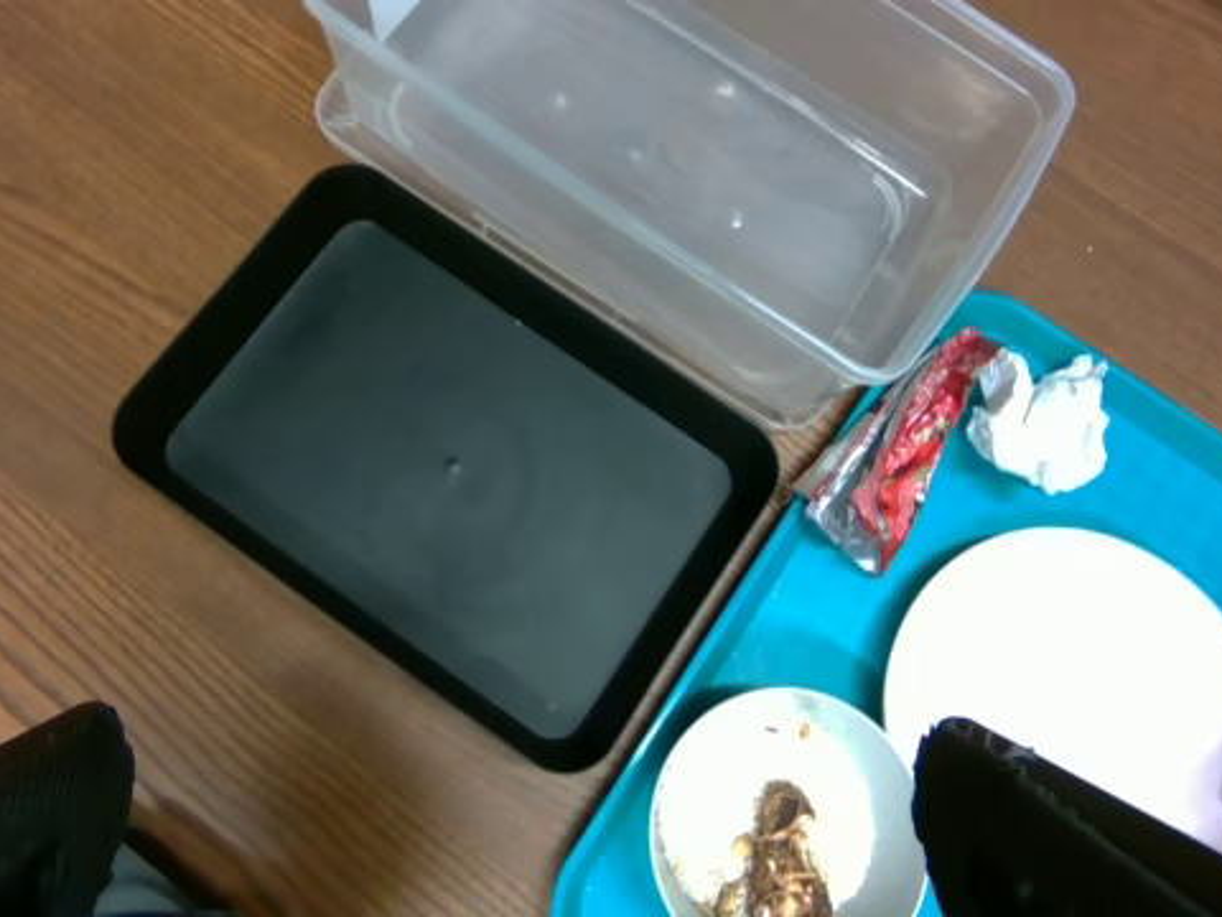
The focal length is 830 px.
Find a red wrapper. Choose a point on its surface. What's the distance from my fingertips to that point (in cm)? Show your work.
Where the fingertips would meet: at (518, 752), depth ≈ 9.5 cm
Red wrapper: at (866, 482), depth ≈ 40.2 cm
Ahead = object depth − fingertip depth = 40.2 − 9.5 = 30.7 cm
Right of the fingertips ≈ 16.7 cm
Down from the fingertips ≈ -2.3 cm
Straight-line distance = √(ahead² + right² + down²) = √(30.7² + 16.7² + (-2.3)²) = 35.0 cm
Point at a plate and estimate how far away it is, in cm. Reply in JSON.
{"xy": [1065, 645], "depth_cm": 40.8}
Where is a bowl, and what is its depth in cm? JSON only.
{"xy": [782, 734], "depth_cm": 38.4}
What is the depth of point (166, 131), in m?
0.444
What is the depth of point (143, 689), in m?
0.385
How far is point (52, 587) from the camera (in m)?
0.391
